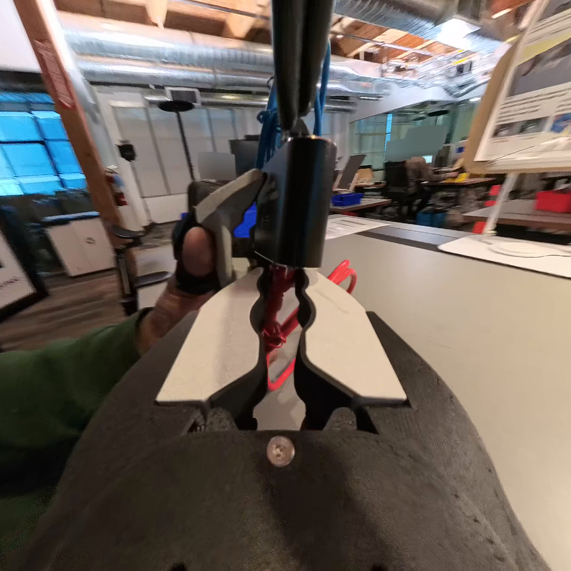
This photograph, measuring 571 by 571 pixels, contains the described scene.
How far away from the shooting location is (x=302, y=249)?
0.355 feet

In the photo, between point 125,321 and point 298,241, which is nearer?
point 298,241

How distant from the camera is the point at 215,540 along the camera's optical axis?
0.128 ft

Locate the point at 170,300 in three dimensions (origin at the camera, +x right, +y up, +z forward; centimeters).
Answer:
(-9.3, -1.2, 19.5)

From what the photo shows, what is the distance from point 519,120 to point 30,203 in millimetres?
5600

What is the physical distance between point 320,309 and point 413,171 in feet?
14.20

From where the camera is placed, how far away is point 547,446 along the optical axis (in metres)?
0.16

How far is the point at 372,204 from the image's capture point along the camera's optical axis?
261.7 cm

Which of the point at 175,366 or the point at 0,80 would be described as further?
the point at 0,80

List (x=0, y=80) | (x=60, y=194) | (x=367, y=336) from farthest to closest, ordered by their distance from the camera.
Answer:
(x=60, y=194) > (x=0, y=80) > (x=367, y=336)

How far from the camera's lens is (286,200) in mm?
105

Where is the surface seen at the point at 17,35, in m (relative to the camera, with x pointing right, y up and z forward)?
(-2.978, 2.780, 2.661)

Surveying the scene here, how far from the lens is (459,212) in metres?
4.49

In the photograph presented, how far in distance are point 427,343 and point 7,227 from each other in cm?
76.9

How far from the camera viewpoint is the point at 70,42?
3.12 metres

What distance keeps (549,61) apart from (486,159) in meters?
0.16

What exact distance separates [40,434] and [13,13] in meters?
4.75

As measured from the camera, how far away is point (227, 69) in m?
4.46

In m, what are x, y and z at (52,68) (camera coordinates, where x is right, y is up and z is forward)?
(-1.924, 1.786, 1.975)

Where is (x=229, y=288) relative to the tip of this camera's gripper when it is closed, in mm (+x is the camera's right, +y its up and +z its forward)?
(-24, -10, -36)

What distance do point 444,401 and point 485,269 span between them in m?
0.47

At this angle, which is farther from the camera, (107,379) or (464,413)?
(107,379)

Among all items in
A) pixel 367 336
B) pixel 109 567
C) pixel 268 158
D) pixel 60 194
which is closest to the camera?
pixel 109 567

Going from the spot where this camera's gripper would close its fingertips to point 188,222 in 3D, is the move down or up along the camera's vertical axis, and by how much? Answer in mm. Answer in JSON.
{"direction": "up", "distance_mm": 33}

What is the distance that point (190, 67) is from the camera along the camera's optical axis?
4.21 meters

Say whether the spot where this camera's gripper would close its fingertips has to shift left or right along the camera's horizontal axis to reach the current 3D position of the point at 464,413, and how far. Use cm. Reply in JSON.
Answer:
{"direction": "right", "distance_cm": 4.6}

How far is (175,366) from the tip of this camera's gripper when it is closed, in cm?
8.6
